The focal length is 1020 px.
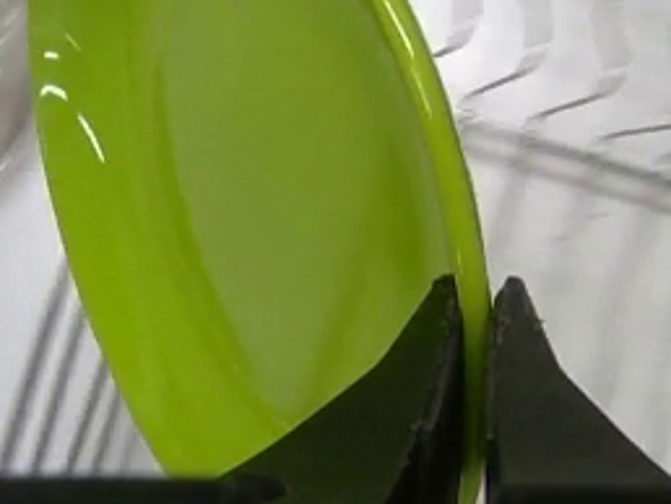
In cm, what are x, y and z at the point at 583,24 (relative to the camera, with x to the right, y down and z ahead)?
(11.3, -10.4, 45.0)

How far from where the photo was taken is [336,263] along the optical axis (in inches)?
7.60

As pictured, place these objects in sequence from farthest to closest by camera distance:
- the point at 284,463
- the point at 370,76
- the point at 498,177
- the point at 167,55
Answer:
the point at 498,177 > the point at 167,55 > the point at 370,76 > the point at 284,463

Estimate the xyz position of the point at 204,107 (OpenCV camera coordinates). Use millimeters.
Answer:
(-26, -30, 217)

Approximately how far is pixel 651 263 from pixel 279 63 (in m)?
0.30

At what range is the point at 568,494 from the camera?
3.4cm

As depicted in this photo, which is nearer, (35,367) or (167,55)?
(167,55)

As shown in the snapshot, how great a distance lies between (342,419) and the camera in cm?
9.3

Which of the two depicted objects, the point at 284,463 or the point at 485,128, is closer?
the point at 284,463

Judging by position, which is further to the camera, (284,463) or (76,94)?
(76,94)

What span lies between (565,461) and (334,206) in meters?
0.11

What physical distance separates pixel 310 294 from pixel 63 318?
0.27 m

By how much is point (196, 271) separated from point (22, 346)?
0.24 m

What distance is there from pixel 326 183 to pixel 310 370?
4.1 centimetres

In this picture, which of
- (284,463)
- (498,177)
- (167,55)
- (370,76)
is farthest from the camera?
(498,177)

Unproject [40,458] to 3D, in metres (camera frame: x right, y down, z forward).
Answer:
(-0.118, 0.084, 0.452)

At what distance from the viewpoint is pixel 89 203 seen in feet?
0.80

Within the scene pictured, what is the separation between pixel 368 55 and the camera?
169 millimetres

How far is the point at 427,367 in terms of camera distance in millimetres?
105

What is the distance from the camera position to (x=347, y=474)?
80mm

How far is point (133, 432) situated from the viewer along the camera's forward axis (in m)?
0.45

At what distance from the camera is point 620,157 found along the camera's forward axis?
44.8 centimetres

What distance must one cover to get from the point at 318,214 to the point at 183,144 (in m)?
0.05
